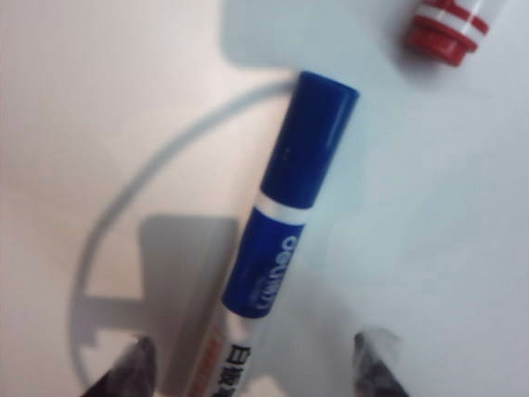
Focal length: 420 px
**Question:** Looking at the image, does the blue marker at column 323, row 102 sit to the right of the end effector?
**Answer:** yep

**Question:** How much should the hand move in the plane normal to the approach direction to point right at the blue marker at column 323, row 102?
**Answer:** It's 0.6 in right and 1.8 in up.

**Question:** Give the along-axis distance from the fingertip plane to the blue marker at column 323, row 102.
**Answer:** 1.1 in more.

